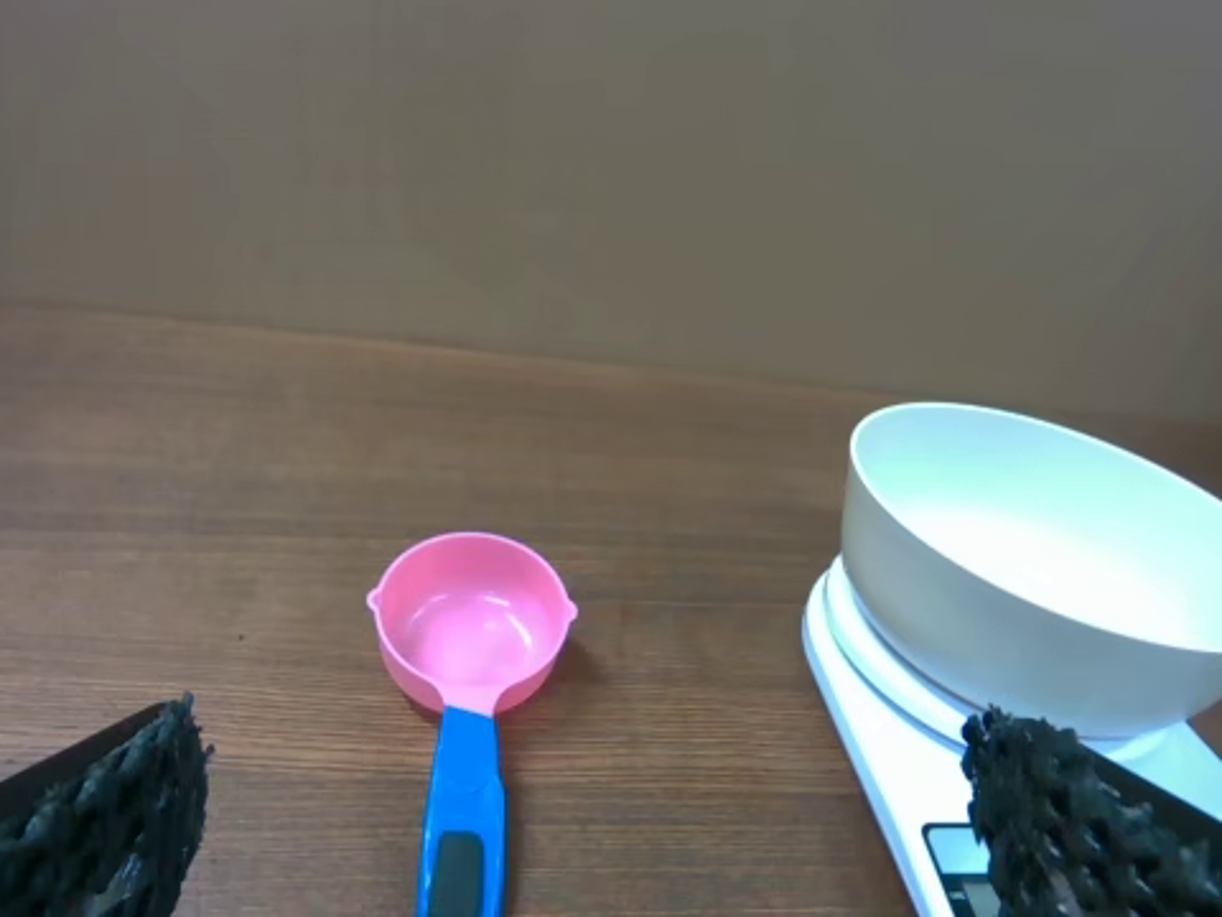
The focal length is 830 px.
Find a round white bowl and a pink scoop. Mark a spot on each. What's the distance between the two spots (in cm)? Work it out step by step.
Round white bowl: at (1067, 582), depth ≈ 37.8 cm
Pink scoop: at (472, 607), depth ≈ 36.0 cm
Gap in the image plane ≈ 27.1 cm
Depth gap = 37.8 - 36.0 = 1.8 cm
Total distance = sqrt(gap in the image plane^2 + depth gap^2) = sqrt(27.1^2 + 1.8^2) = 27.2 cm
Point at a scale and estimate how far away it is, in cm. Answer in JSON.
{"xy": [897, 714], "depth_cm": 31.2}
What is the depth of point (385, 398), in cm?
51.8
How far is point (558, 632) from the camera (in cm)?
33.1
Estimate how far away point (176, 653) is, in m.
0.316
